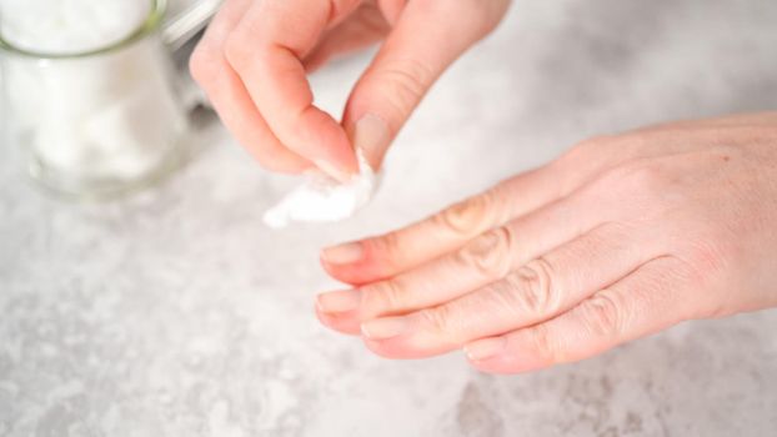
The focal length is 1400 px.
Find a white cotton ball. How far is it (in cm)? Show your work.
Pixel: (325, 199)
Edges: (265, 221), (377, 179)
Size in the image = sqrt((377 - 265)^2 + (221 - 179)^2) = 120 px
Physical size: about 4.0 cm
Distance from the camera = focal length * physical size / size in the image = 1400 * 4.0 / 120 = 46.7 cm
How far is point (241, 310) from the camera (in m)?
0.49
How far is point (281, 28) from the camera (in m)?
0.45
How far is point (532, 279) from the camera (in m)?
0.45
